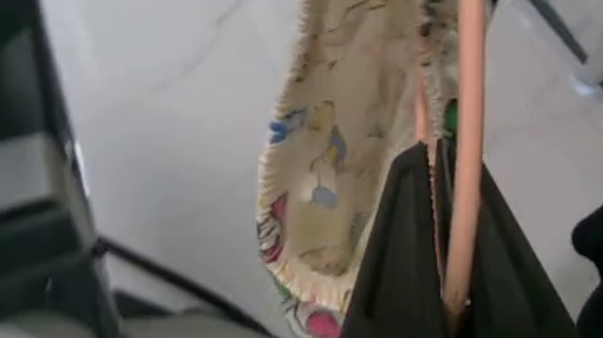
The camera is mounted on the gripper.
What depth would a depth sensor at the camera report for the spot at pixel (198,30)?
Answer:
roughly 1.48 meters
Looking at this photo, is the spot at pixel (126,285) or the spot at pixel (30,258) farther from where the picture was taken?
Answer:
the spot at pixel (126,285)
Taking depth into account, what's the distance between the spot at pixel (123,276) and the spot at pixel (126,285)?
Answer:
roughly 0.02 meters
